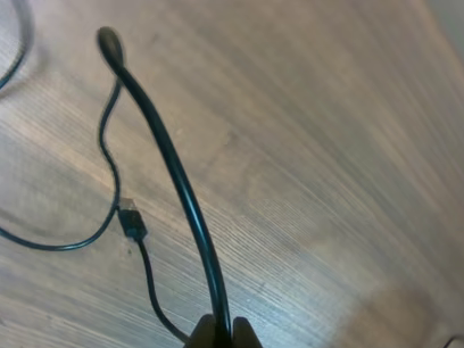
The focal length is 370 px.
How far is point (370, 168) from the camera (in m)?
0.393
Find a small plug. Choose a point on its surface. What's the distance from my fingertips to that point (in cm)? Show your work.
Where the fingertips would meet: at (224, 335), depth ≈ 9.5 cm
Small plug: at (130, 216), depth ≈ 26.5 cm
Forward = object depth - fingertip depth = 26.5 - 9.5 = 17.0 cm
Right of the fingertips ≈ -6.9 cm
Down from the fingertips ≈ -2.5 cm
Total distance = sqrt(forward^2 + right^2 + down^2) = sqrt(17.0^2 + (-6.9)^2 + (-2.5)^2) = 18.5 cm
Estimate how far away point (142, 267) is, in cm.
27.3
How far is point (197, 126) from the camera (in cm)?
28.8
